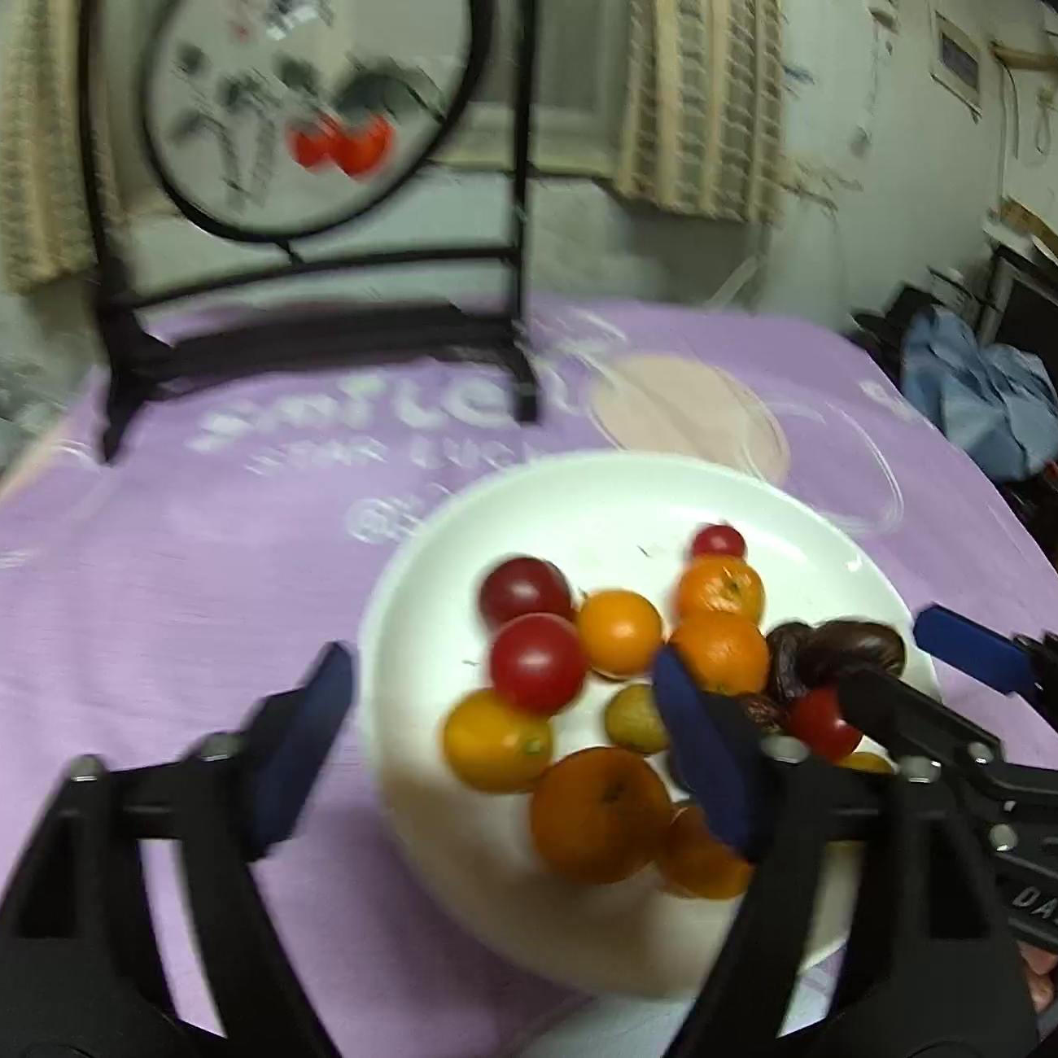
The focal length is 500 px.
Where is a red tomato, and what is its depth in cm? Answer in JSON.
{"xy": [534, 666], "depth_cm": 14.5}
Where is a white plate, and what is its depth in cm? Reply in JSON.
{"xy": [615, 519], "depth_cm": 25.8}
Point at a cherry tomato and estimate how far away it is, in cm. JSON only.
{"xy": [724, 538], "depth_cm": 22.7}
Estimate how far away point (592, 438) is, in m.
0.334
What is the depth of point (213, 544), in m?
0.247
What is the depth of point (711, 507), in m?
0.260
